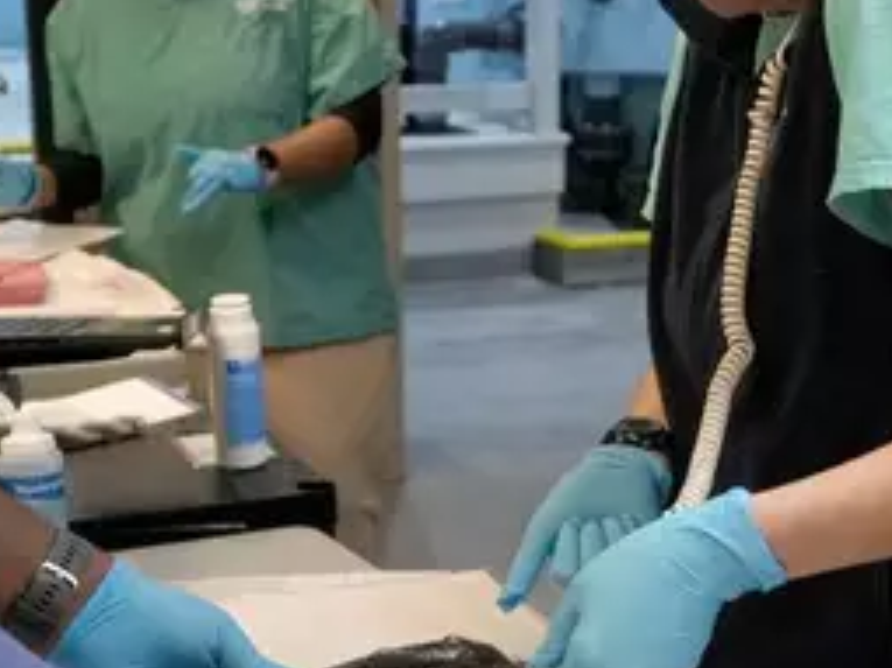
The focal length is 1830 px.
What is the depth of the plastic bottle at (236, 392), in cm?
195.5
